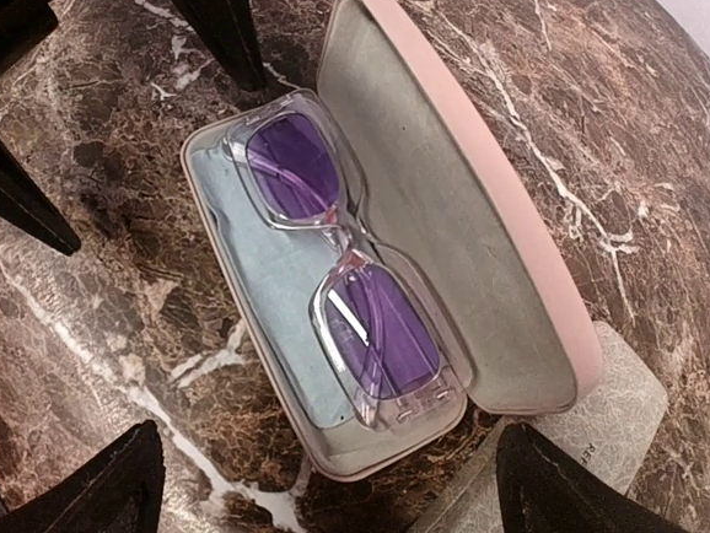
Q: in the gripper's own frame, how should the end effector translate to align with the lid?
4.1cm to the right and 3.7cm up in the gripper's frame.

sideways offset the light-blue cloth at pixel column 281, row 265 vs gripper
Around 2.0cm to the left.

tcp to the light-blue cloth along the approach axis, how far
The light-blue cloth: 9.1cm.

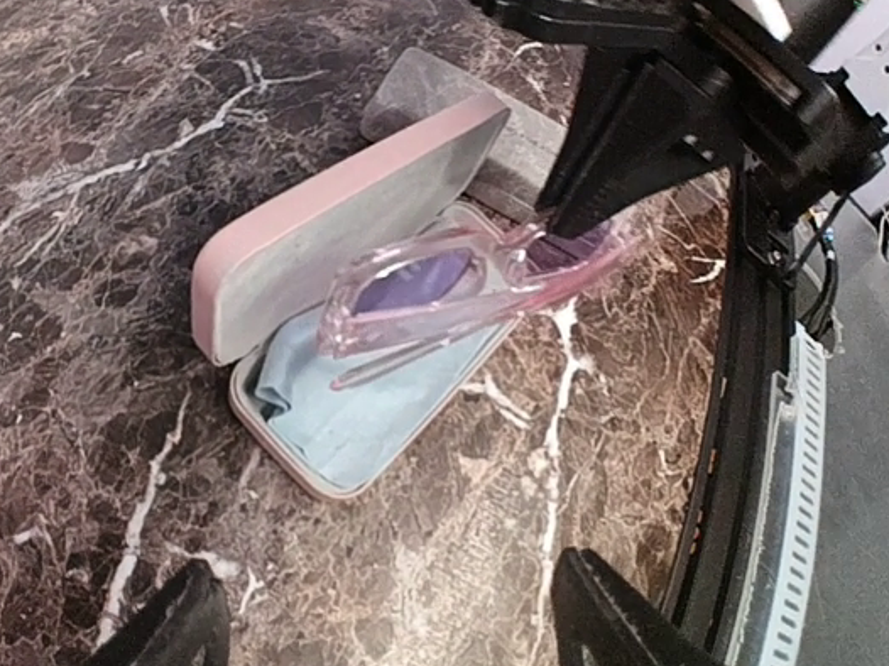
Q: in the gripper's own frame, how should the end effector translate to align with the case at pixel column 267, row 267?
3.8cm to the left and 1.6cm up in the gripper's frame.

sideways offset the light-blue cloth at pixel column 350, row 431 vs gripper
Around 1.5cm to the left.

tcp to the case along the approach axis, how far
The case: 10.4cm.

